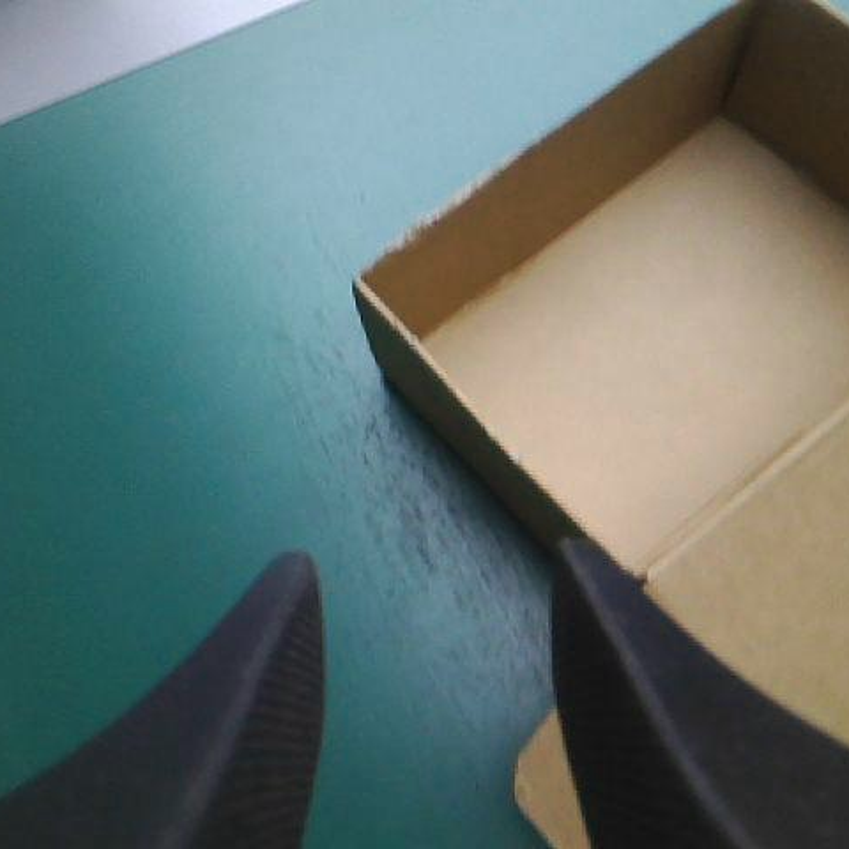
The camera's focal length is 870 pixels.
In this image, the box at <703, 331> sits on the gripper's right.
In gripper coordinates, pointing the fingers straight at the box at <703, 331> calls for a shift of 15.7 cm to the right and 7.6 cm down.
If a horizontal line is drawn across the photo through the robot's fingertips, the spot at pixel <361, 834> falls below it.
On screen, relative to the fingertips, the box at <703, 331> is higher.
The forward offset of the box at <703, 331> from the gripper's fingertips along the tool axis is 36.7 cm.
